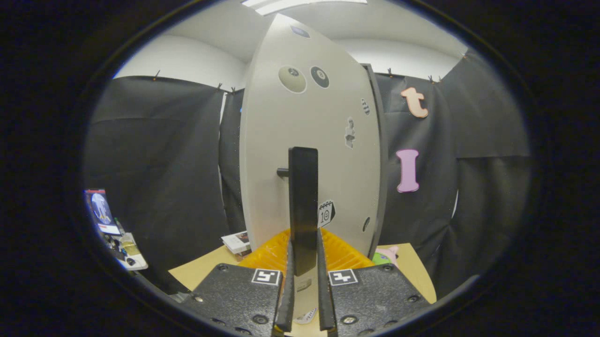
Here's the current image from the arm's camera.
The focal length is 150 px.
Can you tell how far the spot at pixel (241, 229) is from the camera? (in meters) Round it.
Approx. 1.05 m

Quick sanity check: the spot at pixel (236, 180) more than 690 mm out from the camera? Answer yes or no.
Yes

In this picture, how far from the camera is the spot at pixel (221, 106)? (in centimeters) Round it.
Approx. 101 cm

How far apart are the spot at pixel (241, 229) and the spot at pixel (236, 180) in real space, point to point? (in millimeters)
Approx. 460 mm

